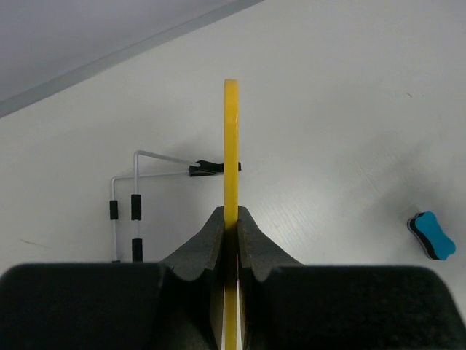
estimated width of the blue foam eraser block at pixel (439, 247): 1.4 inches
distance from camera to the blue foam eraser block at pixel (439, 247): 16.9 inches
